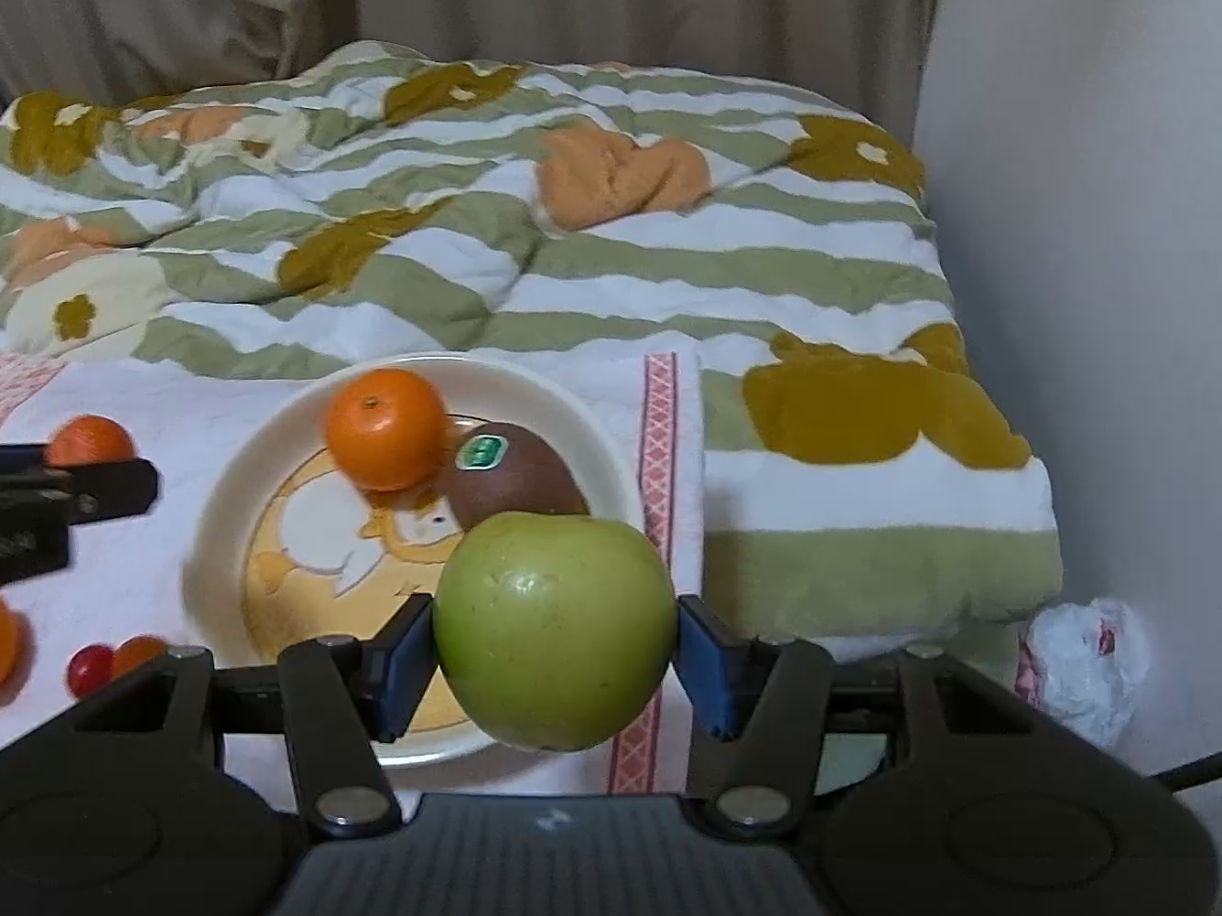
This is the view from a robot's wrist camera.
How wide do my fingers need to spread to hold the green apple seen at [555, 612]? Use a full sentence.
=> The green apple seen at [555, 612] is approximately 0.045 metres in width.
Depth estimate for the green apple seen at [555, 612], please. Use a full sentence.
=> The green apple seen at [555, 612] has a depth from the camera of 0.115 metres.
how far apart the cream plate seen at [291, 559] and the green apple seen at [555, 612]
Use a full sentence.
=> The actual distance between the cream plate seen at [291, 559] and the green apple seen at [555, 612] is close to 0.223 metres.
